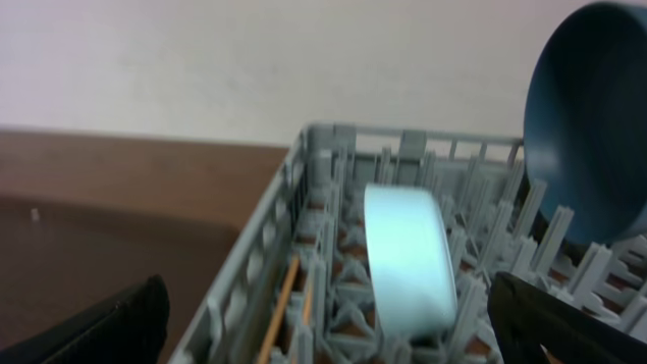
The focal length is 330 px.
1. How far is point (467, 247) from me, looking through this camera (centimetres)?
37.3
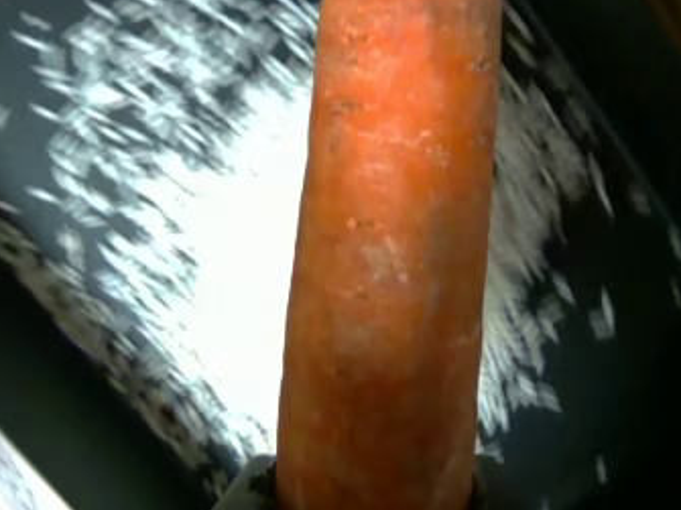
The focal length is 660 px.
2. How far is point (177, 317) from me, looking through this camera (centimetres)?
20.1
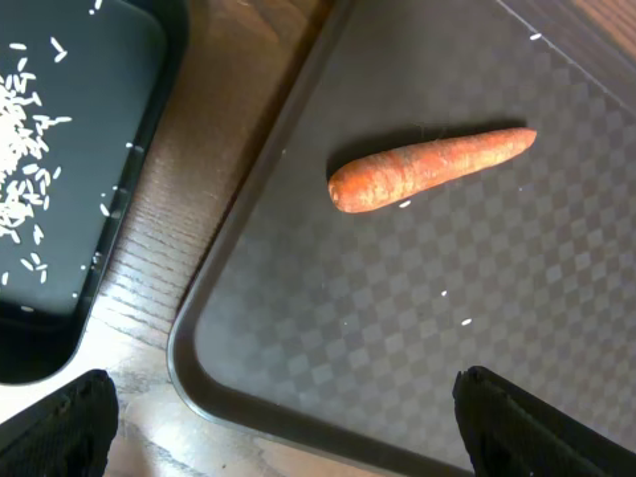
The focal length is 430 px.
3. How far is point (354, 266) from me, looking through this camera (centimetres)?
25.7
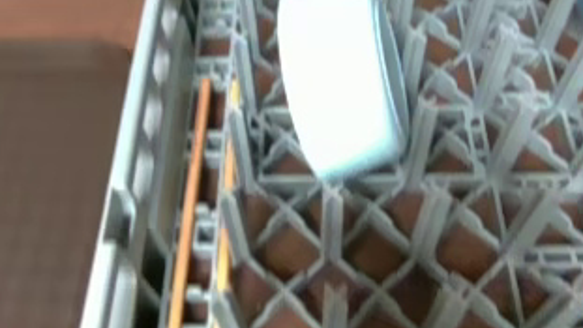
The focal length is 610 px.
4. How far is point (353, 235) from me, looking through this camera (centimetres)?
37.8
